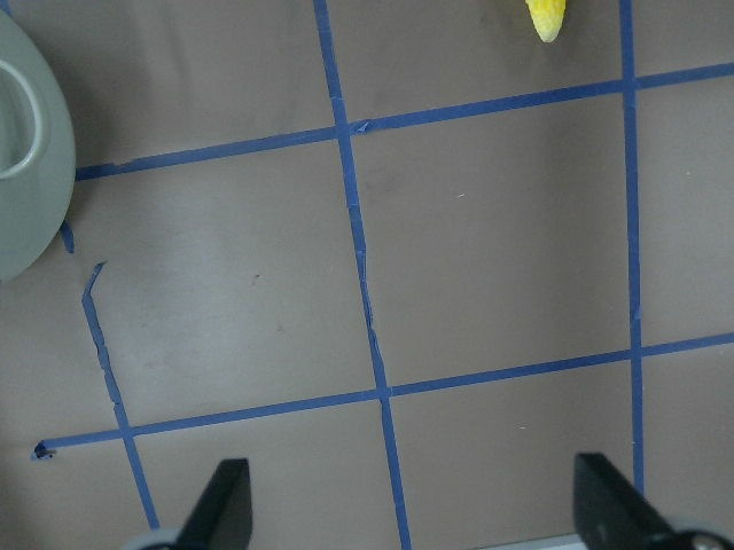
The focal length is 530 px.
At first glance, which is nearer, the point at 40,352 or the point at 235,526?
the point at 235,526

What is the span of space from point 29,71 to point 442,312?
363mm

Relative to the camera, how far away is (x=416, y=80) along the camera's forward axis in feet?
1.40

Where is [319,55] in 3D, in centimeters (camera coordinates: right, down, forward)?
(-3.9, -17.5, 42.1)

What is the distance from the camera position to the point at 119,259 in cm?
45.9

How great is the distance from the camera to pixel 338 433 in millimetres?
508

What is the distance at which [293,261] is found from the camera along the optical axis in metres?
0.46

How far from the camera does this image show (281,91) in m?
0.43

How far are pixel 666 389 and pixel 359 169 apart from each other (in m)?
0.36

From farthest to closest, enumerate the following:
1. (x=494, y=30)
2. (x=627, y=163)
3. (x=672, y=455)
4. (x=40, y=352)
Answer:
1. (x=672, y=455)
2. (x=40, y=352)
3. (x=627, y=163)
4. (x=494, y=30)

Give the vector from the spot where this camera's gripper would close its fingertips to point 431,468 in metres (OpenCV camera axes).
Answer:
(0.050, 0.129, 0.360)

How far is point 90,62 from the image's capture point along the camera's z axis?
1.368ft

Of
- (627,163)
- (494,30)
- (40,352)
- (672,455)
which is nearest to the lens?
(494,30)

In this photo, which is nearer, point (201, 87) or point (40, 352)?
point (201, 87)

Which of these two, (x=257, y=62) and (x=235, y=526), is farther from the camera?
(x=257, y=62)

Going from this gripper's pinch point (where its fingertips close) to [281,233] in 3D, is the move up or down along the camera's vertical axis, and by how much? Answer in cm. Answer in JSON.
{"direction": "up", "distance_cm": 9.5}

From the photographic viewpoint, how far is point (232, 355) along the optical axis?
0.48 meters

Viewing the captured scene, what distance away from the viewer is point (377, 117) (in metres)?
0.43

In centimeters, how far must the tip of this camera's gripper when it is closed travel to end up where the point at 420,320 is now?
32.2

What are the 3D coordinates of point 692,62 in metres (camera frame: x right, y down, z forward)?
(0.262, -0.174, 0.429)

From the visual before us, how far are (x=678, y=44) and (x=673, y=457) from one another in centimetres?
38.4

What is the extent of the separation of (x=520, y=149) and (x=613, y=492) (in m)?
0.36

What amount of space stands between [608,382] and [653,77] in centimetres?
27.1

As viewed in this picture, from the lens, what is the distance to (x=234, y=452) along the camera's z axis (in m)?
0.51

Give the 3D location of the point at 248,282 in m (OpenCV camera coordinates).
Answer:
(-0.105, 0.005, 0.467)

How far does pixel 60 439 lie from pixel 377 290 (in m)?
0.33

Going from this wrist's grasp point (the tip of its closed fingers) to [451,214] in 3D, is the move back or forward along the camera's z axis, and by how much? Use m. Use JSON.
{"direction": "forward", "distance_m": 0.296}
